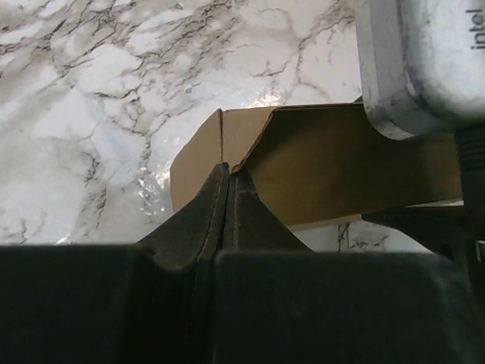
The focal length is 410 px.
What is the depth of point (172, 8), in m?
0.310
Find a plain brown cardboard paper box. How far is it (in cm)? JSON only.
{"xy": [320, 164], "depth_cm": 18.0}
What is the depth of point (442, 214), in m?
0.148
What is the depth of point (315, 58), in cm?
33.1
